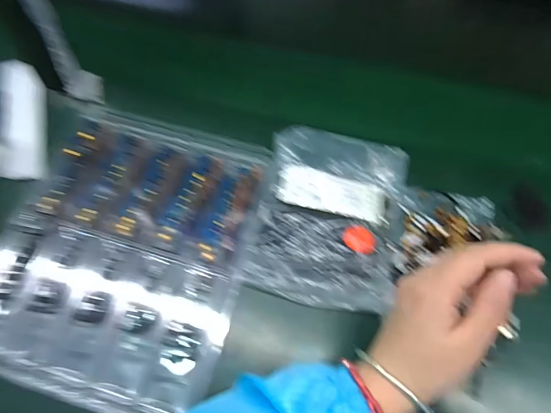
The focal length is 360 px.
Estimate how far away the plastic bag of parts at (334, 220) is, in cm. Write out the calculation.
Endpoints: (346, 136), (307, 306)
Physical span ≈ 17.5 cm
Span in pixels = √((346 − 307)² + (306 − 136)²) = 174 px
Distance = focal length × physical span ÷ span in pixels = 360 × 17.5 ÷ 174 = 36.2 cm
